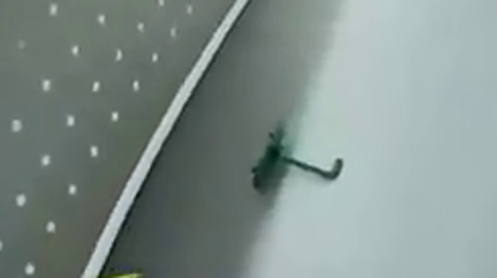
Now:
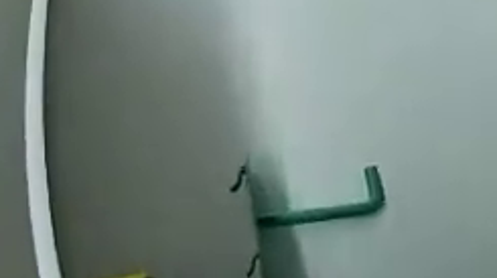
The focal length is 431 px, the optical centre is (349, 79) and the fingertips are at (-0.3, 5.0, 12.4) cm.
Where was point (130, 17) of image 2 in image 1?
[266, 57]
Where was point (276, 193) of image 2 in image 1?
[289, 146]
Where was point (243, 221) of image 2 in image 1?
[266, 150]
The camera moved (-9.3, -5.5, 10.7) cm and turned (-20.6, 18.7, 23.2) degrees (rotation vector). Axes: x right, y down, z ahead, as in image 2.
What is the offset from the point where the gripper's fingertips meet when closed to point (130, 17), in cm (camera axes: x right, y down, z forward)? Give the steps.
In image 1: (266, 57)
Lens distortion: too large to triangulate
Estimated depth ≈ 16.2 cm
Right of the camera ≈ -9.1 cm
Down from the camera ≈ -2.6 cm
Offset = (right, down, depth) - fingertips = (-9.1, -2.6, 16.2) - (-0.3, 5.0, 12.4) = (-8.8, -7.6, 3.8) cm
Would the fingertips close on that exact spot? no
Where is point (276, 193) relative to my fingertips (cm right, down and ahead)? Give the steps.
In image 1: (289, 146)
Lens distortion: small
Without the rotation = (289, 146) rotated by (20.6, -18.7, -23.2) degrees = (139, 42)
Parallax in y = 42 - 193 = -151 px
Pixels from centre = 42 - 79 = -37 px
Depth = (focal length * move down - pixels from centre * move ahead) / parallax = (431 * (-5.5) - (-37) * 10.7) / (-151) = (-2370.5 - (-395.9)) / (-151) = -1974.6 / (-151) = 13.1 cm
Right of the camera ≈ -2.3 cm
Down from the camera ≈ 3.6 cm
Offset = (right, down, depth) - fingertips = (-2.3, 3.6, 13.1) - (-0.3, 5.0, 12.4) = (-2.0, -1.4, 0.7) cm
Would the fingertips close on that exact spot? maybe
